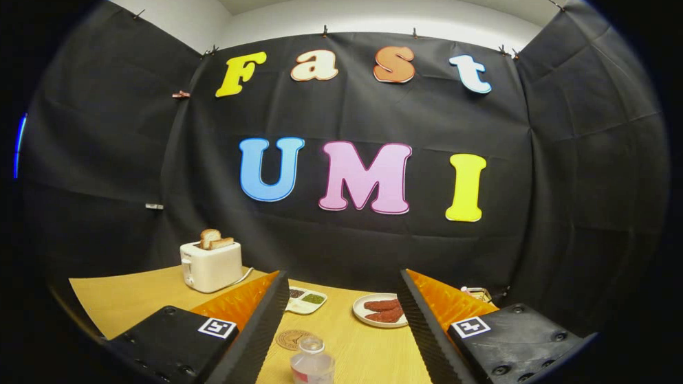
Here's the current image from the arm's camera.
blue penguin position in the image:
not found
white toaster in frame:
YES
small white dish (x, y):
(305, 299)
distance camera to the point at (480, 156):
30.0 inches
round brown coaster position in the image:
(292, 339)
